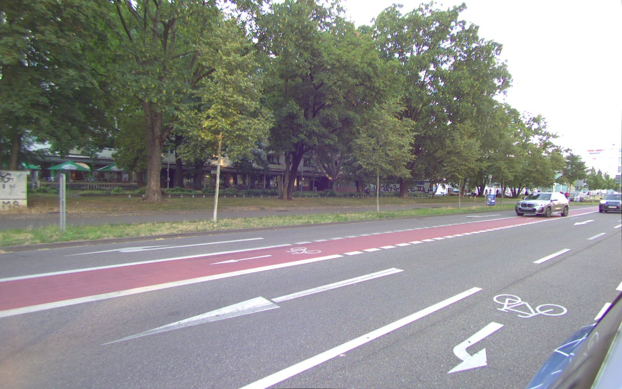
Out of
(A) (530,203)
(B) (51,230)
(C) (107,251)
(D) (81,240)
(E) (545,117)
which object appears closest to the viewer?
(C) (107,251)

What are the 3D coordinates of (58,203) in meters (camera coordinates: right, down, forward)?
(-11.22, 0.54, 14.52)

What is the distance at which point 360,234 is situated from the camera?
10.9m

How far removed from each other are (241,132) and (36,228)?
6.75 metres

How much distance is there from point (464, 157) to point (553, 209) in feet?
22.6

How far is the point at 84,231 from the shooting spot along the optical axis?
9.27m

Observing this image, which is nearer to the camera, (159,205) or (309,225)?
(309,225)

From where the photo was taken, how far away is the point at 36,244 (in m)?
7.92

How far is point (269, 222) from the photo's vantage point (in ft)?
43.3

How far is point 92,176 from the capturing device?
42450 mm

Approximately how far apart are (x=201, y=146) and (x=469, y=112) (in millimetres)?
24758

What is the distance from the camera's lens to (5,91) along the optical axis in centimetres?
1010

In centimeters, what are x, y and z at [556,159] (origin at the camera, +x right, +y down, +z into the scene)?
(3356, -399, 4320)

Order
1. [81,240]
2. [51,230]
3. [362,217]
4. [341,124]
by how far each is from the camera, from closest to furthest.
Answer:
[81,240]
[51,230]
[362,217]
[341,124]

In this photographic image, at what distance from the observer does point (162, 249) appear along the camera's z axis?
7941mm

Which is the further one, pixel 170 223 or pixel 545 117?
pixel 545 117

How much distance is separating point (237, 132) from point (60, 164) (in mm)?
34297

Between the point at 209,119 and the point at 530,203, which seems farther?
the point at 530,203

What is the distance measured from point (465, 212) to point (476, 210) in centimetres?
189

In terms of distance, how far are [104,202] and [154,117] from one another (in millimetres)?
4917

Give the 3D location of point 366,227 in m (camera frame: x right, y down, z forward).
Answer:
(2.41, 1.43, 13.06)

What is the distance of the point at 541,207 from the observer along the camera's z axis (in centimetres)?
2060

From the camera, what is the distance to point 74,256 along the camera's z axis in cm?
702
